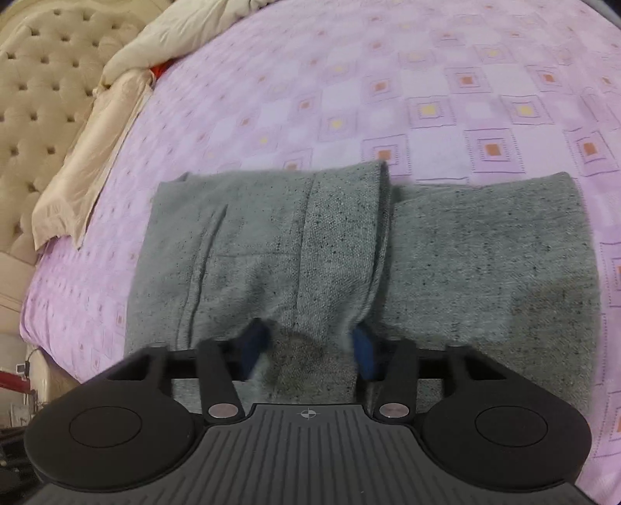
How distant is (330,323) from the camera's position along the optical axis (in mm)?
137

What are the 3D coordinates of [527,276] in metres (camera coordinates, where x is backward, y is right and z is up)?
(-0.110, 0.108, -0.006)

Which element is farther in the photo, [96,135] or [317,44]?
[96,135]

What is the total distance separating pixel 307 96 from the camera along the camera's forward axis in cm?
27.8

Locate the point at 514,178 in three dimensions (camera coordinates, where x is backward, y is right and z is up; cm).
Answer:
(-15.2, 14.1, 5.7)

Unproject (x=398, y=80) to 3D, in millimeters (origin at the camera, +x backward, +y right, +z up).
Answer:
(-225, 88, 173)

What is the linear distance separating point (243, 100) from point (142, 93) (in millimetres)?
660

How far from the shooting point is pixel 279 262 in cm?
15.4

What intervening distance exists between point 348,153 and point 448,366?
0.625ft

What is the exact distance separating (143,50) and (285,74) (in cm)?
75.3

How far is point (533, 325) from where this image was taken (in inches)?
4.09

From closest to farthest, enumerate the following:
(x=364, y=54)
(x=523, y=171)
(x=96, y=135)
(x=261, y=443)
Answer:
(x=261, y=443)
(x=523, y=171)
(x=364, y=54)
(x=96, y=135)

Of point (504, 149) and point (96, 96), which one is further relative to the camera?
point (96, 96)

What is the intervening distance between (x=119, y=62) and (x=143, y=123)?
443 millimetres

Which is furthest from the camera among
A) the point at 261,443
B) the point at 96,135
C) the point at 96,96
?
the point at 96,96

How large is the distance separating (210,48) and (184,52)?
0.19 m

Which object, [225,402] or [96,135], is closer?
[225,402]

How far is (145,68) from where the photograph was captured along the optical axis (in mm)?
710

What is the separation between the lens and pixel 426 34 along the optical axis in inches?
8.93

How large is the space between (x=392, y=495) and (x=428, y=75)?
0.956ft

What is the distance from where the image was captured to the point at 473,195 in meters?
0.15

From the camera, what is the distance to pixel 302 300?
0.14 meters

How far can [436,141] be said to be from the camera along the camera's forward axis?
7.41 inches
